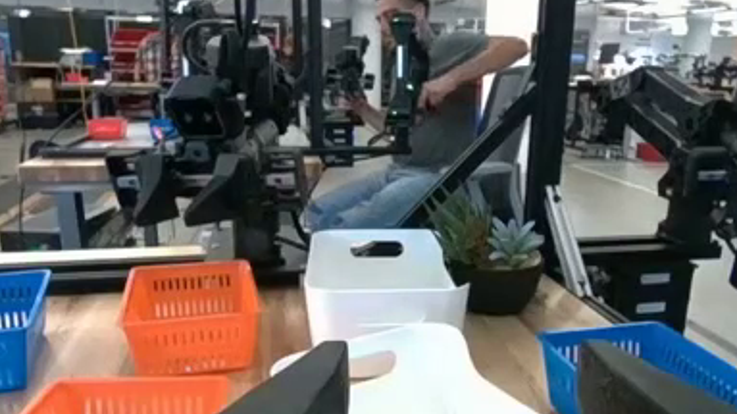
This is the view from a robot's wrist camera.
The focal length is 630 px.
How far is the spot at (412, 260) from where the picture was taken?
Roughly 65.8 cm.

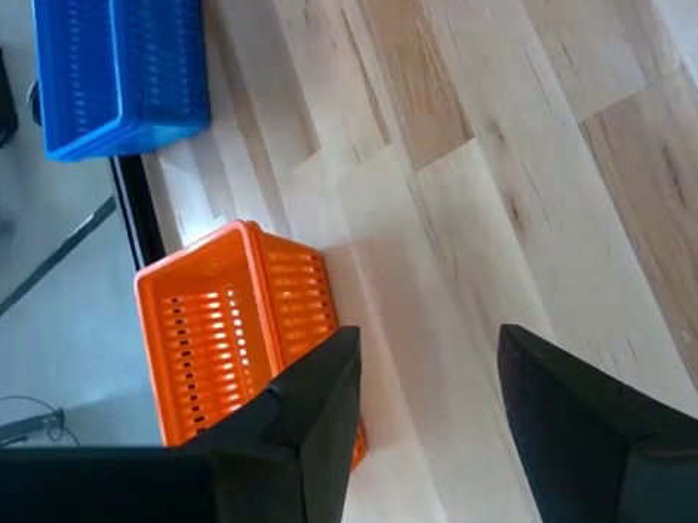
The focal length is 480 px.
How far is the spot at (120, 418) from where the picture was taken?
Roughly 217.3 cm.

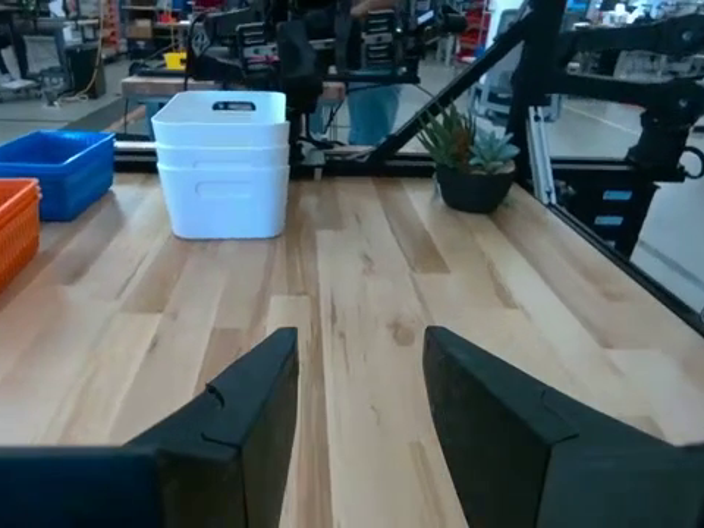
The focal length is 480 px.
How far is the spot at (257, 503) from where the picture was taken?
Roughly 6.5 cm.

